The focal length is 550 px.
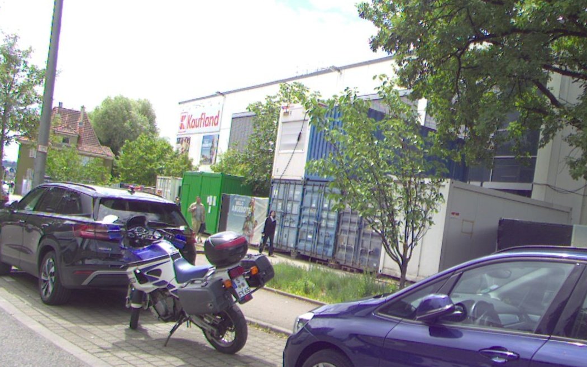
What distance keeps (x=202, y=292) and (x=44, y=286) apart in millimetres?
3541

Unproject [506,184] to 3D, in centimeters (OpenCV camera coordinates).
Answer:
(945, -2, 2346)

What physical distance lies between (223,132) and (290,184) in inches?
1194

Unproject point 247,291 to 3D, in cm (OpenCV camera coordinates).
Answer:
(-46, 109, 587)

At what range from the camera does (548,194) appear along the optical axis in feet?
71.3

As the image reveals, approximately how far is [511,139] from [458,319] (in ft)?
66.6

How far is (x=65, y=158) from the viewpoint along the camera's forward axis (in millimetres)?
42024

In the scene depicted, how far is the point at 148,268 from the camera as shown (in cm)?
637

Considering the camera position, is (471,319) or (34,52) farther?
(34,52)

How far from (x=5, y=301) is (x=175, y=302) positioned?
10.1ft

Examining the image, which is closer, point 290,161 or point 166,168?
point 290,161

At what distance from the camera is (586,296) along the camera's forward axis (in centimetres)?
276

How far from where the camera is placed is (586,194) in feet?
75.7

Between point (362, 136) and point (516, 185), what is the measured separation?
15893mm

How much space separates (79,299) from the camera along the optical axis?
8.64 m

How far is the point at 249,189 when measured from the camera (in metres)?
27.3

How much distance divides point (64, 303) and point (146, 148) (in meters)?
41.3

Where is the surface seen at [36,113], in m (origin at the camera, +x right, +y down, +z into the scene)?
(-7.66, -1.96, 18.78)

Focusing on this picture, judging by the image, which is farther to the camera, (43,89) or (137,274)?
(43,89)

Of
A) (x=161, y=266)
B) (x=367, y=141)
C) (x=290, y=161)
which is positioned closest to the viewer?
(x=161, y=266)

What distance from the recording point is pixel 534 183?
72.9 feet

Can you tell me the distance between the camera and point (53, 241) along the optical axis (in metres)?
7.98

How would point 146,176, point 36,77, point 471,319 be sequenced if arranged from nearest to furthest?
point 471,319 < point 36,77 < point 146,176
